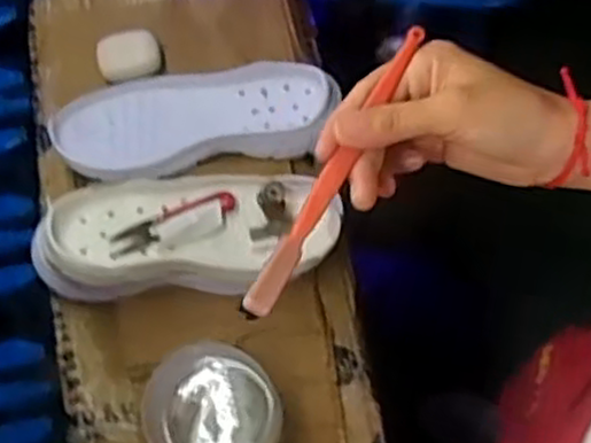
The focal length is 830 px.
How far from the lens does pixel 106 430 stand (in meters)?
0.678

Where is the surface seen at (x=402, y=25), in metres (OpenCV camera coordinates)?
(0.142, -0.261, 1.102)

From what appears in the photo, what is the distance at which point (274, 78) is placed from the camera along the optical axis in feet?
2.448

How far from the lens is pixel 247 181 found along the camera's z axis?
2.268 feet

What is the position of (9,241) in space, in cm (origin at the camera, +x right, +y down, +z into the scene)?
(-27.0, 1.9, 80.0)

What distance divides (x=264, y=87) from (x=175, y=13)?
13.5cm

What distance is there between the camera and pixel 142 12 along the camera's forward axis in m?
0.804

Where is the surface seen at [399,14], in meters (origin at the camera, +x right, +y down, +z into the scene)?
(0.138, -0.275, 1.096)

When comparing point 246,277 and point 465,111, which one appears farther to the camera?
point 246,277

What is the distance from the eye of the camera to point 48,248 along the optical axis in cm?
64.2

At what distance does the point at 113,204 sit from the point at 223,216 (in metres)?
0.088

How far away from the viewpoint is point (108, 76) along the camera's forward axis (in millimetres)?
777

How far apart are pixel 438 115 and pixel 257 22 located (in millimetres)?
444

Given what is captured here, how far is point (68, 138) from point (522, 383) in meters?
0.461

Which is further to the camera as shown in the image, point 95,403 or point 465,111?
point 95,403

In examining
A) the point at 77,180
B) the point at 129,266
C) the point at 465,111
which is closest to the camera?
the point at 465,111

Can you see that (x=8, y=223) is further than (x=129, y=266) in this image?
Yes

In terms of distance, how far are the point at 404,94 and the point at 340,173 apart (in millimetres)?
54

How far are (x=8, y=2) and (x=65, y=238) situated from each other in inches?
14.03

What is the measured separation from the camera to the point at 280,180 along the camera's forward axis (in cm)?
68.6

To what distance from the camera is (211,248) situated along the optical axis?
2.161 ft

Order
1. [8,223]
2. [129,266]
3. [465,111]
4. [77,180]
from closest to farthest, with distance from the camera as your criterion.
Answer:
[465,111] < [129,266] < [77,180] < [8,223]

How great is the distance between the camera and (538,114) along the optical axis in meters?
0.403
